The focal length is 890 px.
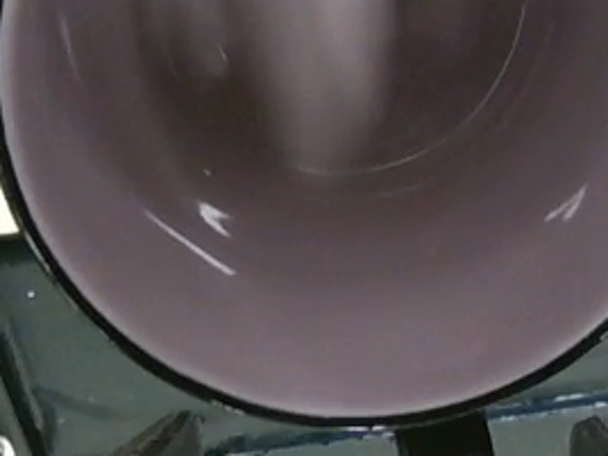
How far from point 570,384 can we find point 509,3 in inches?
4.12

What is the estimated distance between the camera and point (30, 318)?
21.5 centimetres

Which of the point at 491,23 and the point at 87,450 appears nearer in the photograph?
the point at 491,23

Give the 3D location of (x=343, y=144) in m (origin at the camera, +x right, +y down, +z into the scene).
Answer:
(0.008, -0.016, 0.179)

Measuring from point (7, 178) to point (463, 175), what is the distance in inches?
3.30

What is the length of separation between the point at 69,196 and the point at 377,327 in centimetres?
5.0

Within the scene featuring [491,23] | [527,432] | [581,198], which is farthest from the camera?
[527,432]

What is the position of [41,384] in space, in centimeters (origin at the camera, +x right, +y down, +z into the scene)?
(-6.5, 3.9, 22.3)

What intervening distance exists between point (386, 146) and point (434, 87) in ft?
0.049

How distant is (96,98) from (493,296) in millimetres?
63

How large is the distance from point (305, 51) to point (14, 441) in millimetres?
124

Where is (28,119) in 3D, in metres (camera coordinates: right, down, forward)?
(-0.032, -0.012, 0.108)

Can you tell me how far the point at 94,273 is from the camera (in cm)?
11.4

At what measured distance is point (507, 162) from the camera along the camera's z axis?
0.498 feet

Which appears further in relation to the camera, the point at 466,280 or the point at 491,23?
the point at 491,23

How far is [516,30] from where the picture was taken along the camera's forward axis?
0.169 metres

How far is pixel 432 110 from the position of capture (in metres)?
0.178

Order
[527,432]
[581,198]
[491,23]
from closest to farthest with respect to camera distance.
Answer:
[581,198] < [491,23] < [527,432]

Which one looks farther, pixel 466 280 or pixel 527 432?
pixel 527 432

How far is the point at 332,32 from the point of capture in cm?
17.3

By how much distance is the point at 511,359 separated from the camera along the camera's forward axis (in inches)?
4.95

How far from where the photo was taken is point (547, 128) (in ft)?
0.475

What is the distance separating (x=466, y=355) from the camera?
129mm
